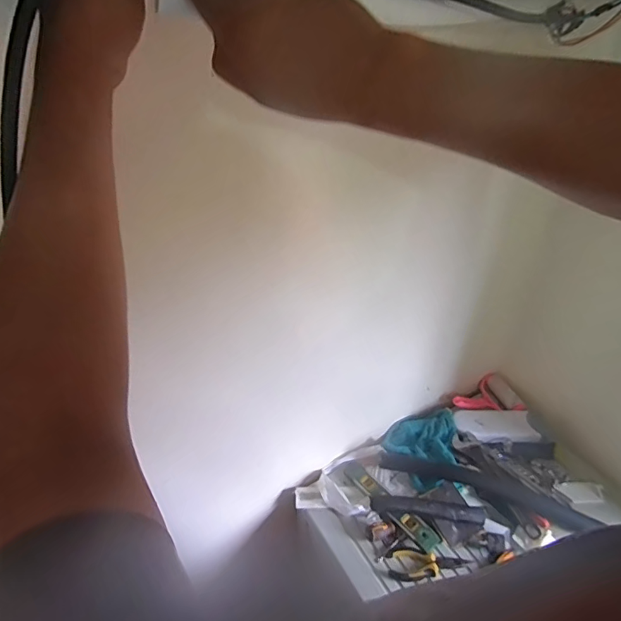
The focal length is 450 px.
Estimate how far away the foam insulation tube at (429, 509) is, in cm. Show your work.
Edge pixels: (370, 503), (488, 515)
Real span ≈ 22.8 cm
Span in pixels = √((488 − 370)² + (515 − 503)²) = 119 px
Depth = focal length × real span ÷ span in pixels = 450 × 22.8 ÷ 119 = 86.2 cm
